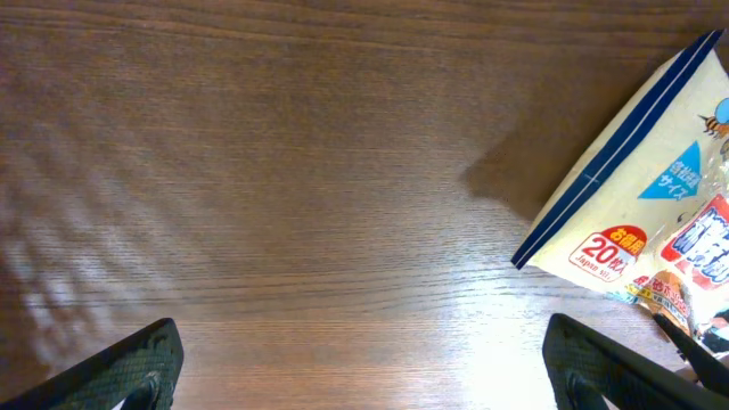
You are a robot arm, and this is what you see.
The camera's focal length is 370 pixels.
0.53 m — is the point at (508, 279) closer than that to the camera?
yes
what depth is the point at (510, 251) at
0.243 m
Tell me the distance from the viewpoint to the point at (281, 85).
0.186 m
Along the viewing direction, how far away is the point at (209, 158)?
0.200 m
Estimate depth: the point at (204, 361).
0.265 m
